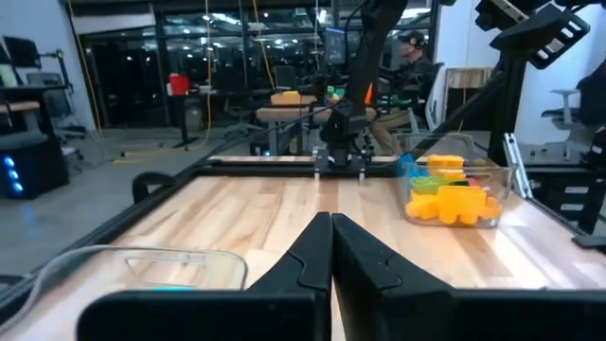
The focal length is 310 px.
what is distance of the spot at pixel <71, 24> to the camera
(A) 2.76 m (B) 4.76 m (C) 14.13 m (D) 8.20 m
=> B
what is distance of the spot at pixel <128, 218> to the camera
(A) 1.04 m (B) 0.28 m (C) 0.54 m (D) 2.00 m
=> C
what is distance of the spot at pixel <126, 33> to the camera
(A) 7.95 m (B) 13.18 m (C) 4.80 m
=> C
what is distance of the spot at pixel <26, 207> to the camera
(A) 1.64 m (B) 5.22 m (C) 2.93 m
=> C
